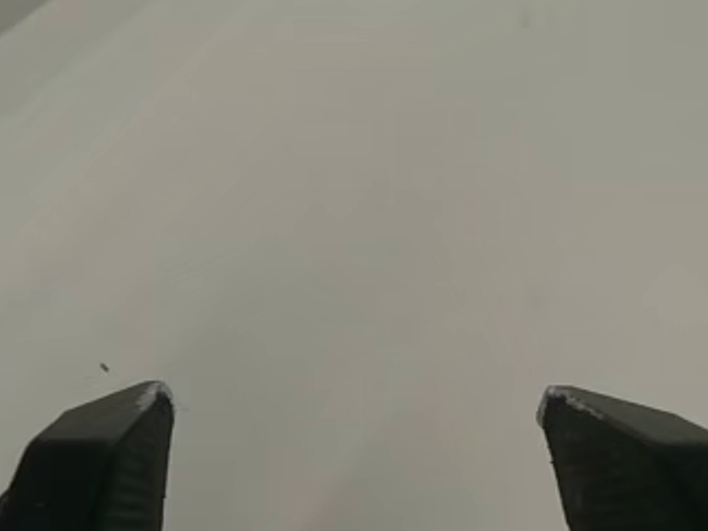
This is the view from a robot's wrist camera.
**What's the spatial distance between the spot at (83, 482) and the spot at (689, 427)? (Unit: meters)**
0.057

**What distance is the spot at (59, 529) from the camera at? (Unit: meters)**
0.062

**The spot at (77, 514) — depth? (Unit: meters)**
0.063

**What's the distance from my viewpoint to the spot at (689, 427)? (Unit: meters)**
0.083

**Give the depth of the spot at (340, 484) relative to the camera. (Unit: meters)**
0.152

